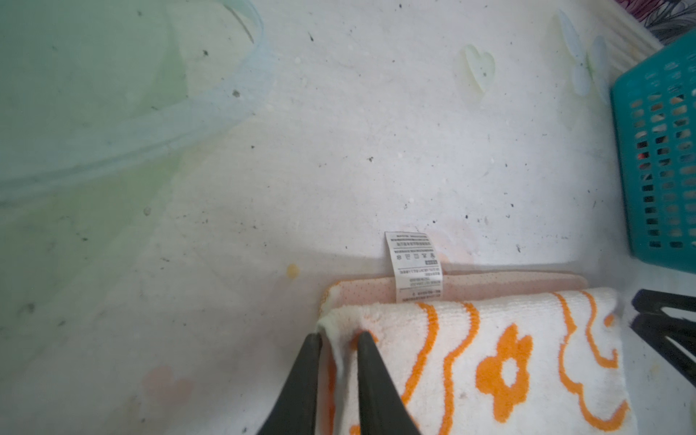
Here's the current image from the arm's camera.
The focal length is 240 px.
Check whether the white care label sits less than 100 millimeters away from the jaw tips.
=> Yes
